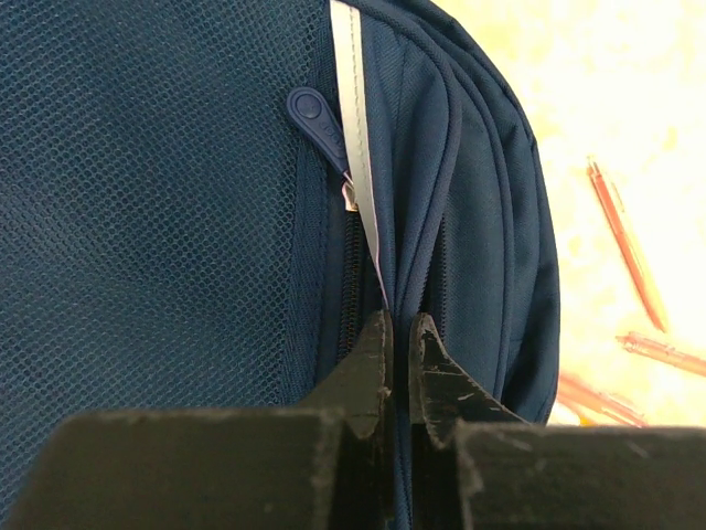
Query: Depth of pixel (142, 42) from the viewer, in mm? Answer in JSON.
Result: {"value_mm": 170}
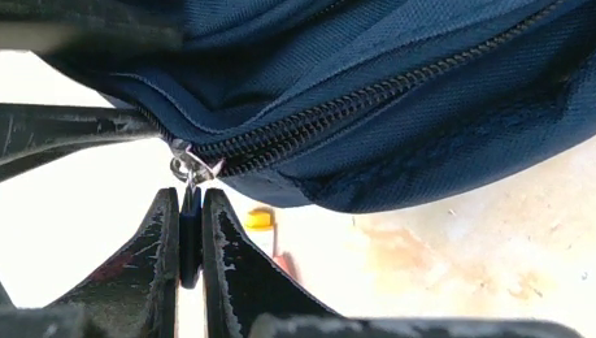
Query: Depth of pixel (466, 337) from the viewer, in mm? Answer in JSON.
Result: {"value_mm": 36}
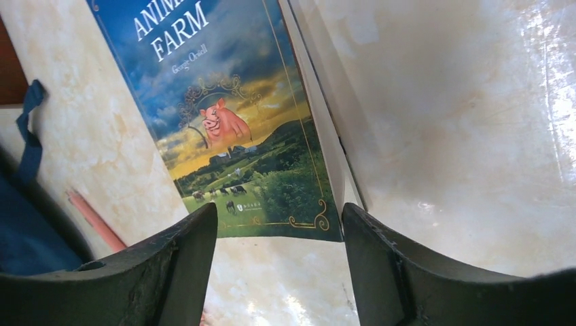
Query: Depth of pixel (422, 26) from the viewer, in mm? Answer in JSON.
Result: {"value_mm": 126}
